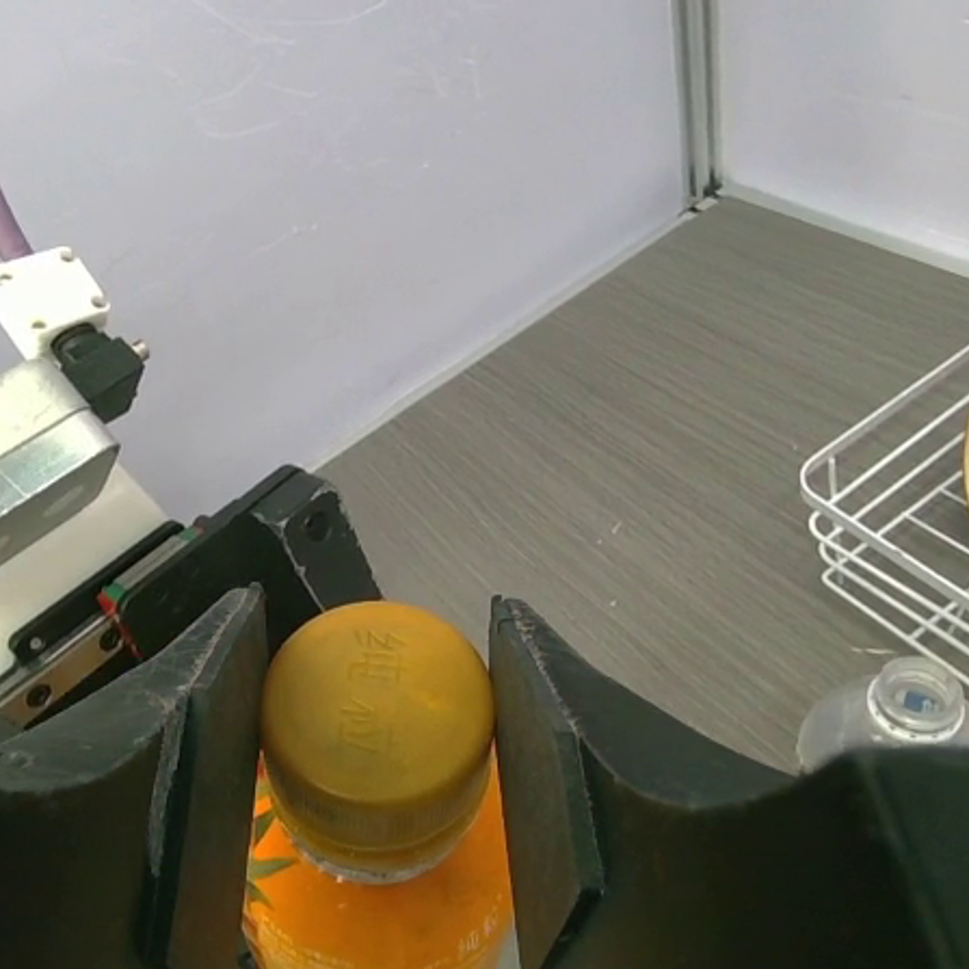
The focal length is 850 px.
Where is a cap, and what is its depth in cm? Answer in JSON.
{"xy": [377, 693], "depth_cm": 13.1}
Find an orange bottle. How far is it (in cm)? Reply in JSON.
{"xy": [377, 903], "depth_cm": 16.0}
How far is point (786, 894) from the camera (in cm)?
4.5
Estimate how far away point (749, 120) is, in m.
0.823
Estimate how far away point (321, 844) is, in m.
0.132
